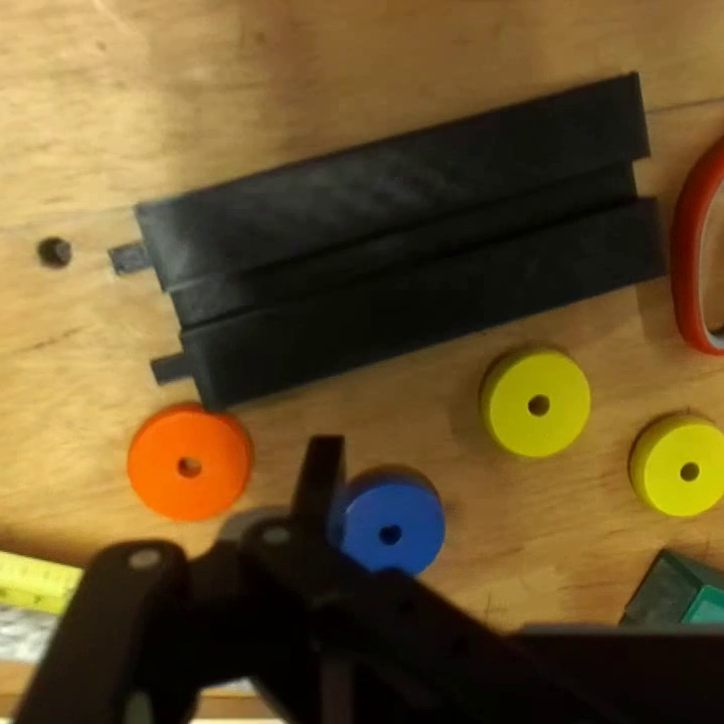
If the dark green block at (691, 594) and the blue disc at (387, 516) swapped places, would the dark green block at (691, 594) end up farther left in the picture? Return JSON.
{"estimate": "yes"}

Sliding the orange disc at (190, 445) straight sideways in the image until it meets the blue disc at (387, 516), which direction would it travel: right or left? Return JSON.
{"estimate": "right"}

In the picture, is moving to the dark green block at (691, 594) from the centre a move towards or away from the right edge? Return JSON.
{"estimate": "towards"}

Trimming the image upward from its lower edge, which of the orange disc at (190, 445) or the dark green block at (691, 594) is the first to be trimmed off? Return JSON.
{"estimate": "the dark green block"}

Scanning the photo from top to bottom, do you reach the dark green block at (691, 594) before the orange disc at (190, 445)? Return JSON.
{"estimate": "no"}

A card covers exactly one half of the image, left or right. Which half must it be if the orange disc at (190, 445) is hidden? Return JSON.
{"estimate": "left"}

